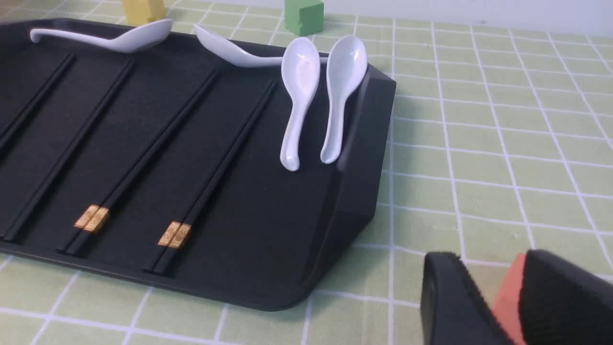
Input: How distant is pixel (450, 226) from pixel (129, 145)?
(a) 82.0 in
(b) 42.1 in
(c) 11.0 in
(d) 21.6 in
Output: c
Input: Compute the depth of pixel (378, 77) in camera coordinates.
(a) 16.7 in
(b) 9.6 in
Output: a
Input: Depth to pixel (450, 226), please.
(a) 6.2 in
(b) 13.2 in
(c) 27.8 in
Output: b
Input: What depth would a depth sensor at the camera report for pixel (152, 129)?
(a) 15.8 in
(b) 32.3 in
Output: a
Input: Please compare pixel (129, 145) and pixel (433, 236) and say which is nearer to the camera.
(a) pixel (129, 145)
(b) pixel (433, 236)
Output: b
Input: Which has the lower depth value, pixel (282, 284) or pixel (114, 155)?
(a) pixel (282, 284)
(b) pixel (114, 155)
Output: a
